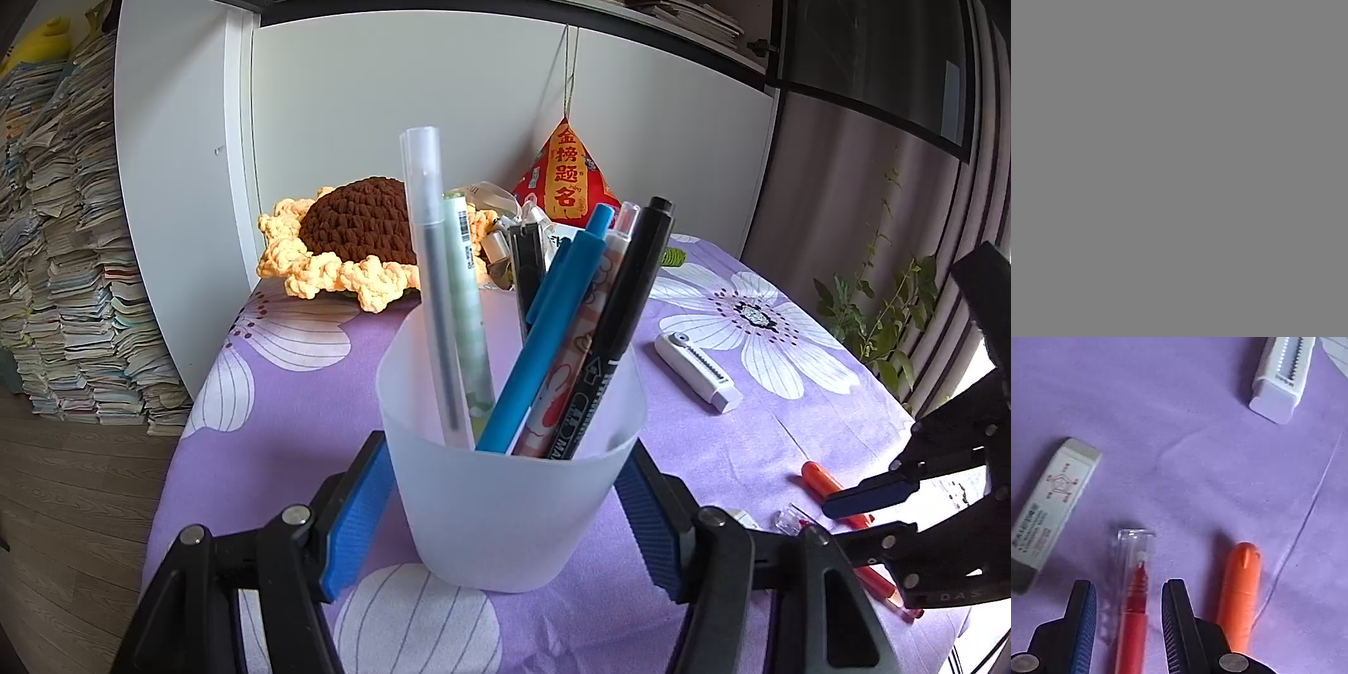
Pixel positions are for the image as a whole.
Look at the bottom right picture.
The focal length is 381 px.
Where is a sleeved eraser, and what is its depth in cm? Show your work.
Location: (1044, 517)
Opposite edges: (1024, 504), (1065, 525)
Span in pixels = √((1065 − 1024)² + (525 − 504)²) = 46 px
Actual span ≈ 1.7 cm
Depth = focal length × actual span / span in pixels = 381 × 1.7 / 46 = 14.1 cm
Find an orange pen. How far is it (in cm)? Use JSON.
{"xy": [1238, 595], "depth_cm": 13.3}
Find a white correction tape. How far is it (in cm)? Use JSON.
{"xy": [1282, 363], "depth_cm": 17.1}
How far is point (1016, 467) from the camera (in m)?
0.150
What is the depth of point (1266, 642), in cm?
13.8
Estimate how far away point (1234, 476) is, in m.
0.161
